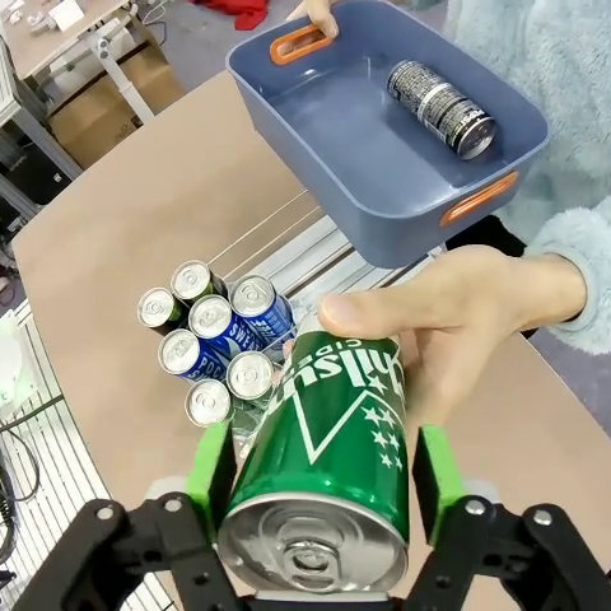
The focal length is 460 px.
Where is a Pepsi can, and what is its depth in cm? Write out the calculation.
Location: (185, 357)
Edges: (187, 378), (198, 339)
Apparent span = √((198 − 187)² + (378 − 339)²) = 41 px
Physical span ≈ 4.6 cm
Depth = focal length × physical span ÷ apparent span = 460 × 4.6 ÷ 41 = 51.6 cm
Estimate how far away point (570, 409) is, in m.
0.524
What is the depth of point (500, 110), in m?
0.375
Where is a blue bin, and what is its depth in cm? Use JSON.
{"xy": [400, 194], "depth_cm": 41.9}
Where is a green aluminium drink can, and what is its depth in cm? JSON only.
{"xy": [315, 522], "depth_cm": 9.4}
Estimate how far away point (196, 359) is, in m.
0.487
